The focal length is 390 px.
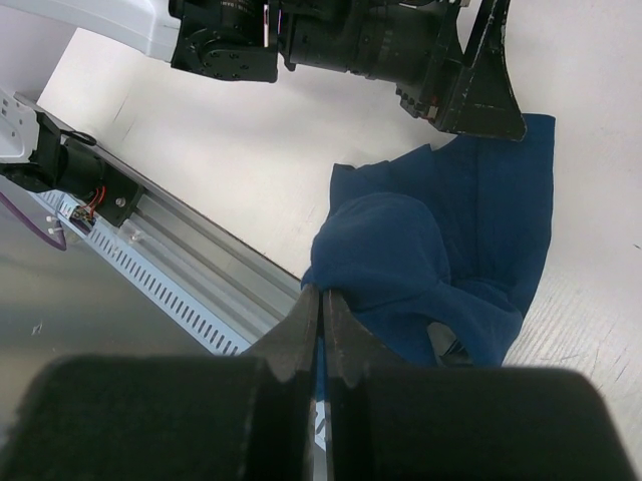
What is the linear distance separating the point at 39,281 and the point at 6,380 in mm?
158

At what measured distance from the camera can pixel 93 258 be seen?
1.874 feet

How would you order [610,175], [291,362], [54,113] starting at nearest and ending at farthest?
[291,362], [610,175], [54,113]

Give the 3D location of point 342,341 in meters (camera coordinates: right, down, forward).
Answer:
(0.005, 0.022, 0.089)

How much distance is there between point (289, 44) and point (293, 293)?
256mm

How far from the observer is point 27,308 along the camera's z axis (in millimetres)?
608

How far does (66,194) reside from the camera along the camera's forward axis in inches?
24.38

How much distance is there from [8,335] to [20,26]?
53.3 cm

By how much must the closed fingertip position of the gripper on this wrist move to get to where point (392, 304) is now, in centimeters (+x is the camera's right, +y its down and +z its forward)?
(2.8, 0.5, 0.1)

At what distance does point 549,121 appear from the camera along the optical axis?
361 millimetres

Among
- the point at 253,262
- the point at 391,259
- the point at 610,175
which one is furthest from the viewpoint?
the point at 253,262

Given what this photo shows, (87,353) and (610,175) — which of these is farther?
(87,353)

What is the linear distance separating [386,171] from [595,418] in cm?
37.9

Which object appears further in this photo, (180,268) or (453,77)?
(180,268)

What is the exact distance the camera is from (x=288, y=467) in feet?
0.20

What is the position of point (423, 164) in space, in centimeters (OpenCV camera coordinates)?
(10.2, -8.2, 39.3)

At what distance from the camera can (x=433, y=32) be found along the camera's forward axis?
27.6 centimetres

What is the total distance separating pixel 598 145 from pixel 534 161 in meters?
0.06

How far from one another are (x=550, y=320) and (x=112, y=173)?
1.890 feet

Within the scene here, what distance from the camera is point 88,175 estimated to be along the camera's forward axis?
549mm

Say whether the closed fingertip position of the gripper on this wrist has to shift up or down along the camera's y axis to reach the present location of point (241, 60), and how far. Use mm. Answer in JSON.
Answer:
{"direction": "up", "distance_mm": 153}

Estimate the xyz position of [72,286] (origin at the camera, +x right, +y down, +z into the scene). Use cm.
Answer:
(-37.2, 6.0, 57.8)

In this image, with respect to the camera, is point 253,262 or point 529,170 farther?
point 253,262

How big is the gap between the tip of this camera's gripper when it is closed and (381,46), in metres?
0.21

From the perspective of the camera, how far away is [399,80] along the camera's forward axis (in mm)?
299

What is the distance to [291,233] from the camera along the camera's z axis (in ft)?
1.50

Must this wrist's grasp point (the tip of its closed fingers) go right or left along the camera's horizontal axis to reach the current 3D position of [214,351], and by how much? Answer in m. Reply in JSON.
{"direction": "left", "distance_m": 0.128}
